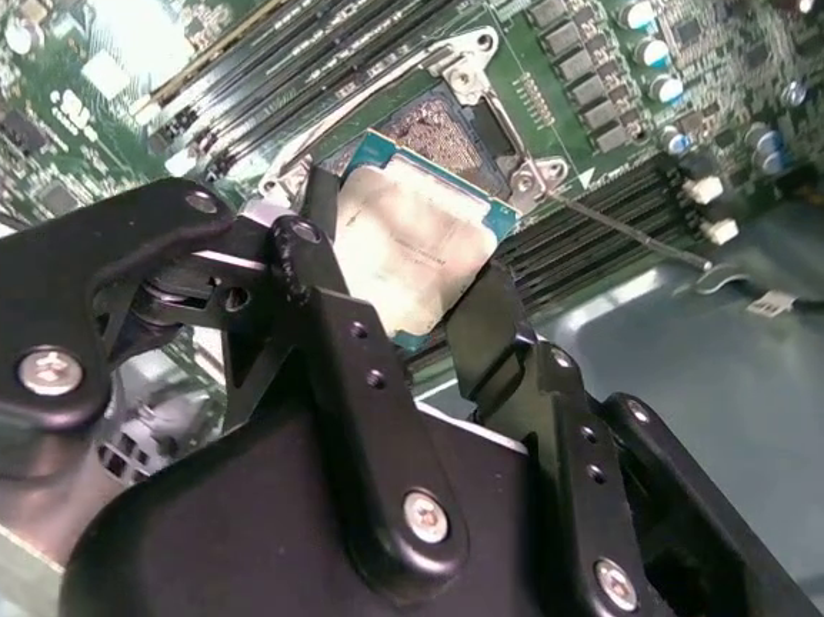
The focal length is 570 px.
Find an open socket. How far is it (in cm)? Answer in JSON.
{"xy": [440, 126], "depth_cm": 20.5}
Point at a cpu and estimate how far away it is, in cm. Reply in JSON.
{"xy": [417, 242], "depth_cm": 14.8}
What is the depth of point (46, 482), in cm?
6.1
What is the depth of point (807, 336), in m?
0.18
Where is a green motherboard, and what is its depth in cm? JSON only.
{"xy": [597, 106], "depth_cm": 19.8}
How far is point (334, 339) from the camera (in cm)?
8.4
